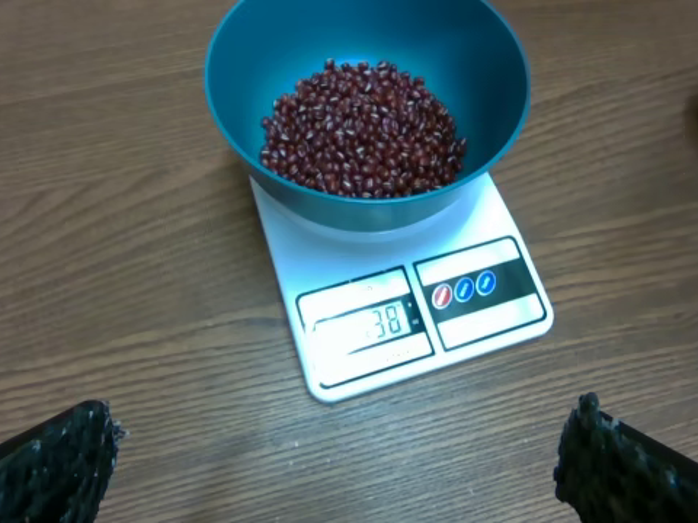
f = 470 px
1. How much more must the gripper move forward for its fingers to be level with the display near [367, 323]? Tell me briefly.
6.3 inches from the fingertips.
2. If the gripper were to line up with the display near [367, 323], would it shift left or right? Tell me briefly.
Right, that's it.
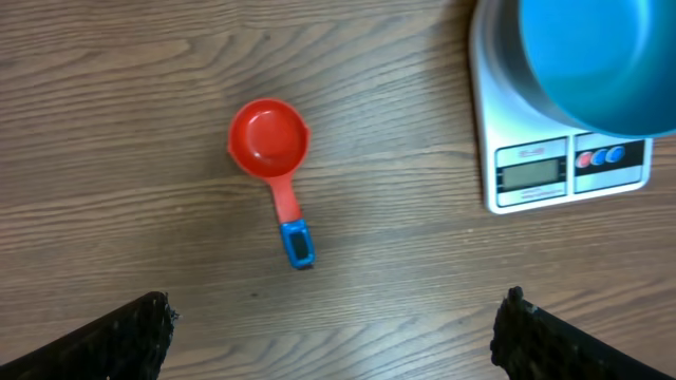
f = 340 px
3. How much more must the gripper move forward for its fingers to be level with the red scoop near [277, 168]? Tell me briefly.
8.0 inches from the fingertips.
4. If the gripper were to line up with the red scoop near [277, 168], would it shift left or right? Tell me briefly.
Left, that's it.
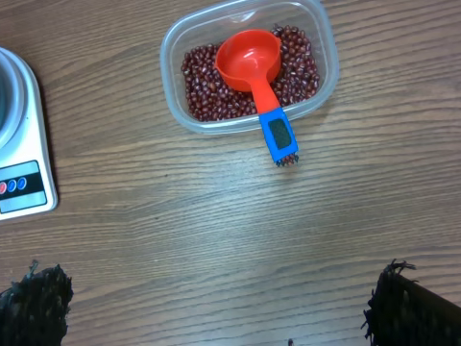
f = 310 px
5. How much more must the gripper move forward for its fingers to be level with the red scoop near [250, 59]? Tell me briefly.
11.0 inches from the fingertips.
6. If the gripper were to line up with the red scoop near [250, 59], would it shift left or right? Tell me briefly.
Right, that's it.
